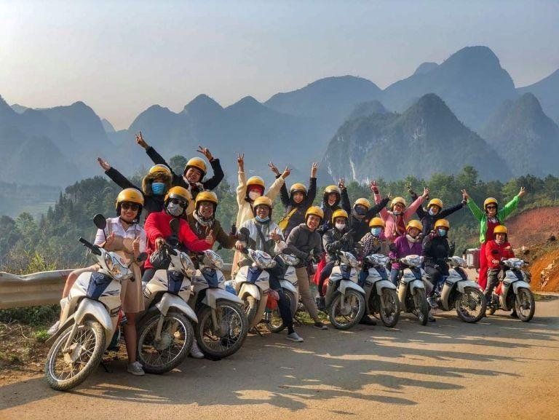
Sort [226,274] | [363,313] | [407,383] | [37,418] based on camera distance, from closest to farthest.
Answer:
[37,418]
[407,383]
[363,313]
[226,274]

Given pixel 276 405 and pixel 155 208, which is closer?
pixel 276 405

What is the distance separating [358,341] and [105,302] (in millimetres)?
3586

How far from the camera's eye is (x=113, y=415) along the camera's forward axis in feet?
14.9

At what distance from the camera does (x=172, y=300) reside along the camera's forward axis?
582 centimetres

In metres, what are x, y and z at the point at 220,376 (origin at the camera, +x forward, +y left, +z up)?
(5.76, 0.57, -1.60)

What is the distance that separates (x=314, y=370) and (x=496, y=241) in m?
5.59

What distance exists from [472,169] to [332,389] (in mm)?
77463

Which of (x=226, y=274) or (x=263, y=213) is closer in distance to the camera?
(x=263, y=213)

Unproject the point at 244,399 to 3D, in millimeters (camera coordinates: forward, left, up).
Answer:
(5051, 298, -1597)

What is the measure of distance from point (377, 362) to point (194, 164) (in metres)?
3.56

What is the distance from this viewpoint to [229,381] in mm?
5586

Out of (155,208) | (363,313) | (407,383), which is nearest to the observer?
(407,383)

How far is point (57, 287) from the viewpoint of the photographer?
7164 millimetres

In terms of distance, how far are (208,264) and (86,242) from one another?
1.72 meters

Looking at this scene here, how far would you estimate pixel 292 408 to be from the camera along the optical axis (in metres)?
4.84

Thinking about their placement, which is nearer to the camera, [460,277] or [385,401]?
[385,401]

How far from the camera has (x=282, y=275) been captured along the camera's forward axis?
798 cm

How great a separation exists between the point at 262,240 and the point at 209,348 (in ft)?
6.37

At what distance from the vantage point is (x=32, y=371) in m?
5.72

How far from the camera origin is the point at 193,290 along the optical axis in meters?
6.49

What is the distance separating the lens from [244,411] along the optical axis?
473 cm

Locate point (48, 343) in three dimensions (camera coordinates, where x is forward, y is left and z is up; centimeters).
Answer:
(550, 212, -122)
